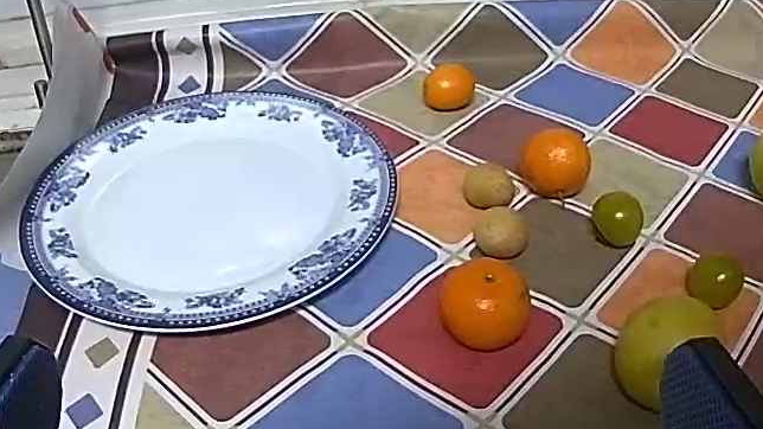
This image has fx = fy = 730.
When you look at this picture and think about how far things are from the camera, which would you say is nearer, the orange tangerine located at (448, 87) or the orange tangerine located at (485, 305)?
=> That would be the orange tangerine located at (485, 305).
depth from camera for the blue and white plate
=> I'd say 41.4 centimetres.
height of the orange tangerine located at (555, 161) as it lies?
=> I'd say 3.5 centimetres.
